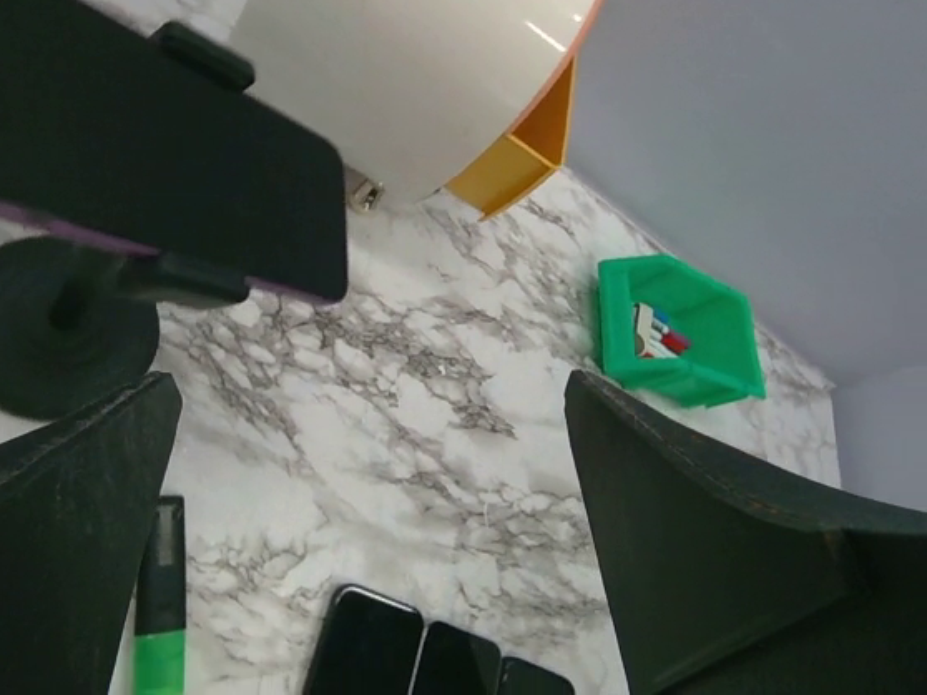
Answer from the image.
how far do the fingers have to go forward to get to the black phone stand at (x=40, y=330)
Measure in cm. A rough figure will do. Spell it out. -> fourteen centimetres
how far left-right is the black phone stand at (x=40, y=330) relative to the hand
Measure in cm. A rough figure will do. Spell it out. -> left: twenty centimetres
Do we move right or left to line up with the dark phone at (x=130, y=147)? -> left
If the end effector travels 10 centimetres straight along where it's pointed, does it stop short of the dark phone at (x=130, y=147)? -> no
